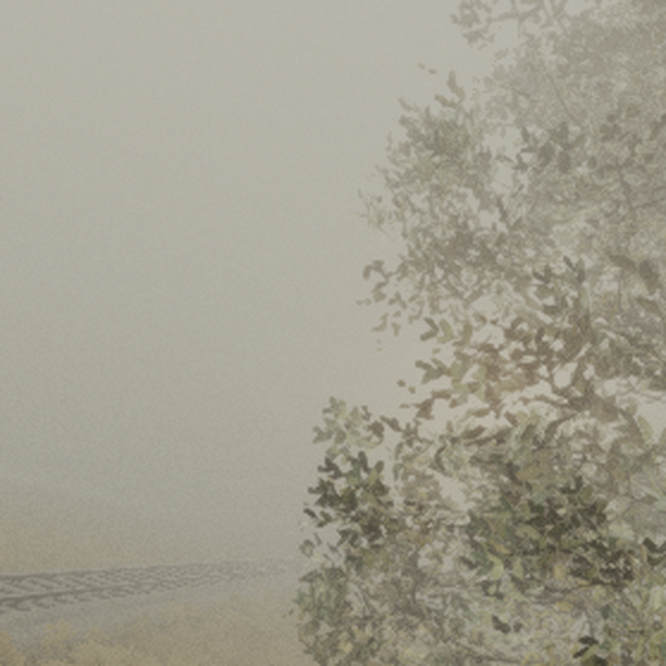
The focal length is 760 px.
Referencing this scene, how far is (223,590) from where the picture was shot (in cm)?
3064

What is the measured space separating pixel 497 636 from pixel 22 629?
1058 cm

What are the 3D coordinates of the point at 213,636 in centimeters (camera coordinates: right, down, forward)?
(-368, 914, 2210)

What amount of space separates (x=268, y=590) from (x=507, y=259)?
27.0 metres

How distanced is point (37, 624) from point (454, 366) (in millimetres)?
14187

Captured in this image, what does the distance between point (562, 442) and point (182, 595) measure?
21.4 meters

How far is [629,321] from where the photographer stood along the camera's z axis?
34.5ft

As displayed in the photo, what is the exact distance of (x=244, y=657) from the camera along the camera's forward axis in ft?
68.3

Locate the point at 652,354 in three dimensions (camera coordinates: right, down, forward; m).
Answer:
(3.18, 0.27, 8.53)

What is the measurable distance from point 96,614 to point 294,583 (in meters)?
22.0

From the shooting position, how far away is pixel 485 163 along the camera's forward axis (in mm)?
11301

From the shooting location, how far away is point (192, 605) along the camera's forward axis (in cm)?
2404

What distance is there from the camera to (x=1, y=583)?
19666mm

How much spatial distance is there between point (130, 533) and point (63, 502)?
28.3ft
